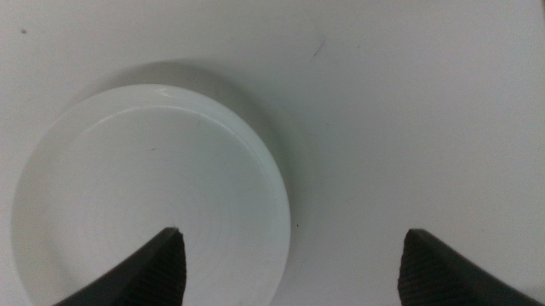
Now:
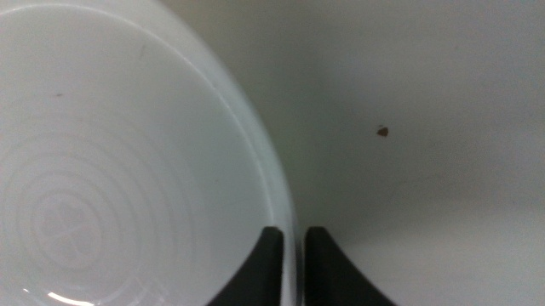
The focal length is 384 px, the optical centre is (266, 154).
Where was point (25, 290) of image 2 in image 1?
out of view
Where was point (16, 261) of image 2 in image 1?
out of view
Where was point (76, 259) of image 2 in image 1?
out of view
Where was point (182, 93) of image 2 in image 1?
out of view
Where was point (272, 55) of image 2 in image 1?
out of view
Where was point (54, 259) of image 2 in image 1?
out of view
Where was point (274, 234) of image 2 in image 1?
on the gripper
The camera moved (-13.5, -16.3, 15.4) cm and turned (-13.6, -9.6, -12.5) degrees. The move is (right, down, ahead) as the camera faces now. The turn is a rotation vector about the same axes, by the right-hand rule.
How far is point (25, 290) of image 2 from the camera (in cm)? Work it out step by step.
Same point in image 1: out of view, so can't triangulate
Depth ≈ 14.3 cm
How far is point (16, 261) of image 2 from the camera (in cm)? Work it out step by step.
Same point in image 1: out of view, so can't triangulate
Depth ≈ 14.2 cm
